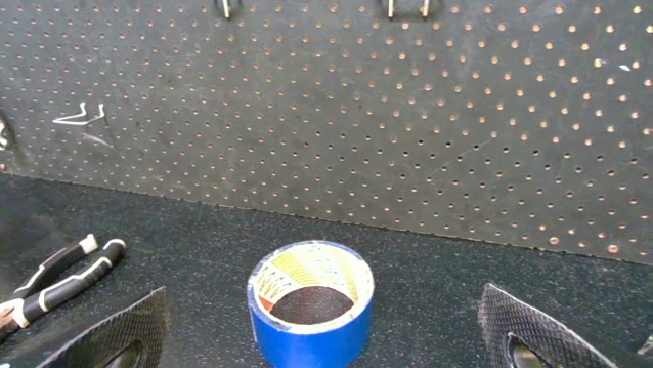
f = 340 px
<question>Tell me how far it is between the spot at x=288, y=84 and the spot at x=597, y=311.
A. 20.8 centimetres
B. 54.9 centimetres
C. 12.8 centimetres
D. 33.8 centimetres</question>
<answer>D.</answer>
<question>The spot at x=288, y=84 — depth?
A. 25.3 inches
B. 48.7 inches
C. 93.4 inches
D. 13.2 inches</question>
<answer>D.</answer>
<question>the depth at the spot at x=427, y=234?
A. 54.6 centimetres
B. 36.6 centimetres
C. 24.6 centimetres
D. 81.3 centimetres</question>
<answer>B.</answer>
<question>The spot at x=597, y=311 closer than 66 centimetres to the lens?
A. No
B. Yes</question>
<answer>B.</answer>
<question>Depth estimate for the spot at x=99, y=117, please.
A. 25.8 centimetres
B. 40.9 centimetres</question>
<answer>B.</answer>
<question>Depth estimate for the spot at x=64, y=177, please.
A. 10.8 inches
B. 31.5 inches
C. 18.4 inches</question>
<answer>C.</answer>
